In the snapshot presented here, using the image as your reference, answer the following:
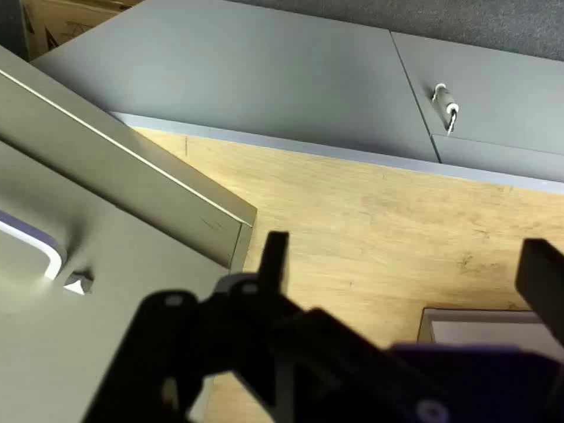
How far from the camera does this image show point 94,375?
31.7cm

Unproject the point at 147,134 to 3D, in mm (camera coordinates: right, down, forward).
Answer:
(-148, -85, 492)

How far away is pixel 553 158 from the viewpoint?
60.5cm

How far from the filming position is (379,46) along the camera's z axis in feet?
3.075

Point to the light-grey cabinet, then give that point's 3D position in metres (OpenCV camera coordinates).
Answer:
(516,110), at (0.422, -0.183, 0.748)

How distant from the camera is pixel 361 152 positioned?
0.522 meters

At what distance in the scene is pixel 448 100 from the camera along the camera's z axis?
68.3 cm

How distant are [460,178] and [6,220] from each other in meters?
0.450

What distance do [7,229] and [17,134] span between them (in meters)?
0.116

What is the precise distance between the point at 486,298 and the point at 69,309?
1.743ft

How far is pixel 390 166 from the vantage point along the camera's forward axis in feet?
1.668

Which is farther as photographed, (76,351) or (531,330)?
(531,330)

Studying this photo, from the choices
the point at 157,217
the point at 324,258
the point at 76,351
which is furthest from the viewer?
the point at 324,258

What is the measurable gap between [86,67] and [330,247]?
0.403 meters

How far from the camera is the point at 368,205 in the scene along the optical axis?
0.541 meters

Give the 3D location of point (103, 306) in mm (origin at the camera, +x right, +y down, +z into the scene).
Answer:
(-138, 74, 347)

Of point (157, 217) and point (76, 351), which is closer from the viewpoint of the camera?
point (76, 351)

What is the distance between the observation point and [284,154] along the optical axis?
0.514m
